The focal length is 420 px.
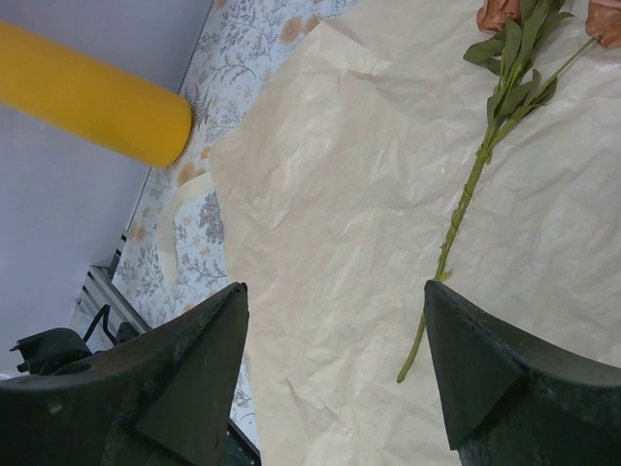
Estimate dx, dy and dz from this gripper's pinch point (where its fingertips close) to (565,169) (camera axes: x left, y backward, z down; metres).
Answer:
(-0.174, -0.140, -0.066)

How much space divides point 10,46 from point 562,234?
2.010 ft

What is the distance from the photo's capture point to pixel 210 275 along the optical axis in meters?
0.56

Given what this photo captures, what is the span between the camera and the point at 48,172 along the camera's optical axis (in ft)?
2.42

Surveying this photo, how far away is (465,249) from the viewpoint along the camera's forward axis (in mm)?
328

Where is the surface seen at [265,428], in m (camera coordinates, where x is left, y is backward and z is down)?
(0.045, -0.428, 0.199)

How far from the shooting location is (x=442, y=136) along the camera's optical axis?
1.181 feet

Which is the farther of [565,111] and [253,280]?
[253,280]

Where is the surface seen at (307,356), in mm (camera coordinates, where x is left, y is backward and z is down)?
(3, -416, 123)

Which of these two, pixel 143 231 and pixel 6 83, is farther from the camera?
pixel 143 231

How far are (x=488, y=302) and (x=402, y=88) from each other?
8.55 inches

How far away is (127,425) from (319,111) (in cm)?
43.2

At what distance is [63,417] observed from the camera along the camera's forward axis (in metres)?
0.05

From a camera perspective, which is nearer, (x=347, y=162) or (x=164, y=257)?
(x=347, y=162)

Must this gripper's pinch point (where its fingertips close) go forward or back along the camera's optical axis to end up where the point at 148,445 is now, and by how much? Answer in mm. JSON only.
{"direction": "back", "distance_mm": 74}

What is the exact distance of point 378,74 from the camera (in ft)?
1.39

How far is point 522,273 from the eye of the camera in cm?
29.5

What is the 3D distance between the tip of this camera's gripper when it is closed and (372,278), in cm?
24.1

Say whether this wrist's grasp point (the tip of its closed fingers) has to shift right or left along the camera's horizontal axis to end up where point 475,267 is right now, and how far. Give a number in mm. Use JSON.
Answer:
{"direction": "right", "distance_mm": 120}

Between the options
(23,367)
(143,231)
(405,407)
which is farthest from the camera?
(143,231)

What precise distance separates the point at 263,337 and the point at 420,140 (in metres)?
0.26

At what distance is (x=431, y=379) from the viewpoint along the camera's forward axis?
32.7 cm

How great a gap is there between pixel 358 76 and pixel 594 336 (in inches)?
12.73

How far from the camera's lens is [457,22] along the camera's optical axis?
37.7cm

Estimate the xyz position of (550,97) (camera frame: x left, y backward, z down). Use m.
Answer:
(-0.181, -0.304, -0.102)

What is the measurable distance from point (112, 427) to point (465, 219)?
315mm

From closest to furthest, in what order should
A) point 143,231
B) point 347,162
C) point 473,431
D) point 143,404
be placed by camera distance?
point 143,404 → point 473,431 → point 347,162 → point 143,231
